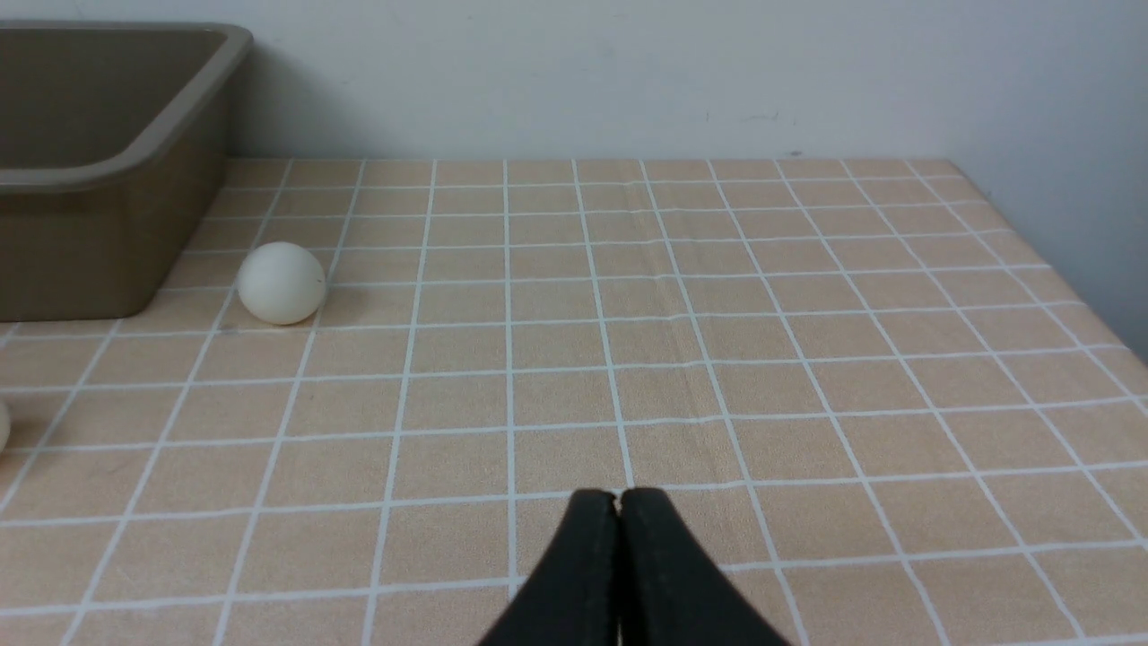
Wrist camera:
> In the real world, how wide is the ball, in cm? Reply in plain English.
My estimate is 4.1 cm.
> Say the depth of the box. Answer in cm. Reply in plain English.
It's about 34.4 cm away.
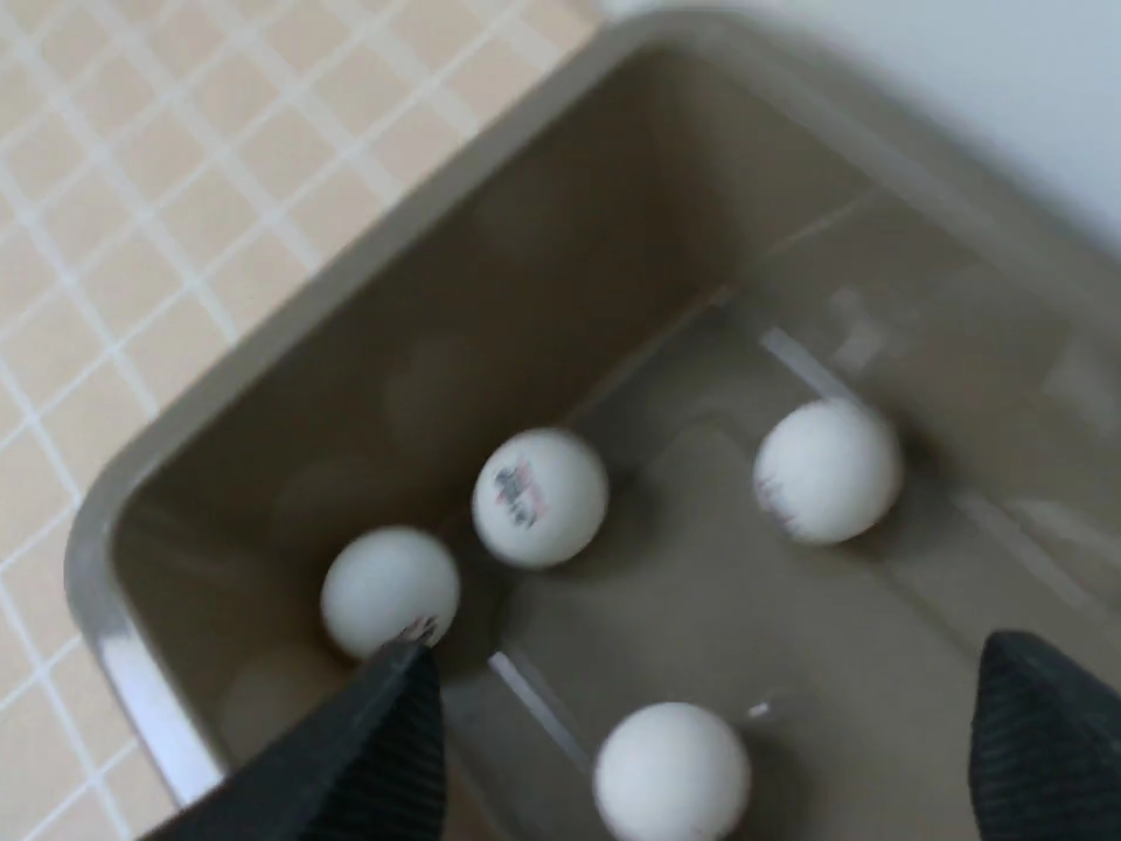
> In the real world, how wide is the balls, in cm? Reply in plain English.
My estimate is 4.5 cm.
> Say the depth of the box. Answer in cm. Reply in plain English.
It's about 31.2 cm away.
